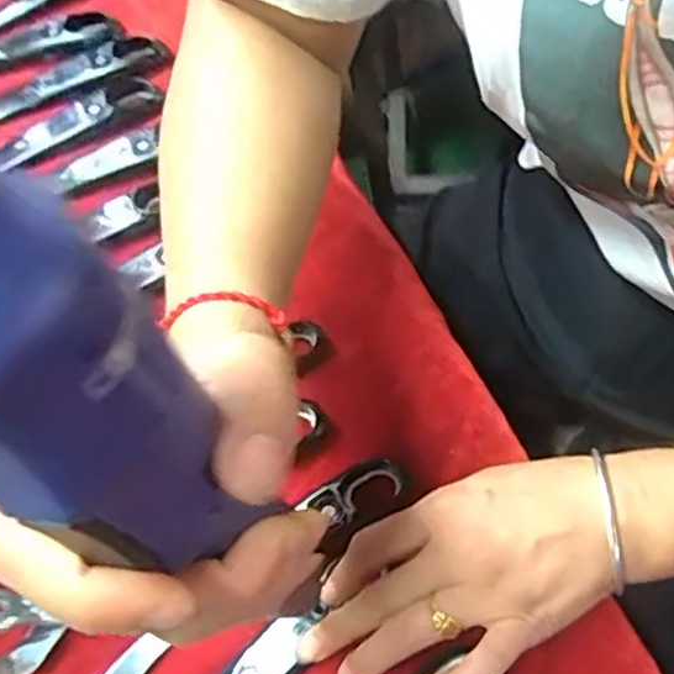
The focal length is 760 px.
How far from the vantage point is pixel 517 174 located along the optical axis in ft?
1.750

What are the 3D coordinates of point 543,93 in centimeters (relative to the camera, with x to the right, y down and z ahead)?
(7.8, -8.8, 28.6)

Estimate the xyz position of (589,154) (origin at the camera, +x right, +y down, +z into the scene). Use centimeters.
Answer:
(9.7, -6.8, 28.8)

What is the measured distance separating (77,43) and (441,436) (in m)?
0.388

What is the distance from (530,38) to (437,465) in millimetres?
200

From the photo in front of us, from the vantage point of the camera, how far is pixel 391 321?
43.4cm

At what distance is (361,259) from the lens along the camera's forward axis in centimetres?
46.9

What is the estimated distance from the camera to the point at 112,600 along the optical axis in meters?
0.174

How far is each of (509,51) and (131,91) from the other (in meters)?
0.340

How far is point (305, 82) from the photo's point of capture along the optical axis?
371 millimetres

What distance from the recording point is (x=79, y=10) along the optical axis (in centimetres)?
61.6

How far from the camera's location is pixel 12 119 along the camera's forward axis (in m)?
0.563

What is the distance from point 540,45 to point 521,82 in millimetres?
23

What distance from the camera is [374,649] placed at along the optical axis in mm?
303

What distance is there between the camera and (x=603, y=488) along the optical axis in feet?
0.975

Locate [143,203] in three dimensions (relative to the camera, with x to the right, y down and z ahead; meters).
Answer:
(-0.111, -0.077, 0.499)
